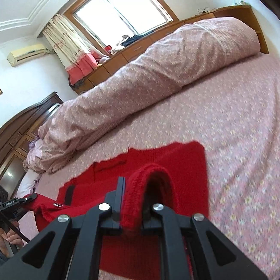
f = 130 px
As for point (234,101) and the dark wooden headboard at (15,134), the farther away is the dark wooden headboard at (15,134).
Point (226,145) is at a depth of 200 millimetres.
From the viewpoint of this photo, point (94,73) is 1979 millimetres away.
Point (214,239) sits 48 millimetres from the camera.
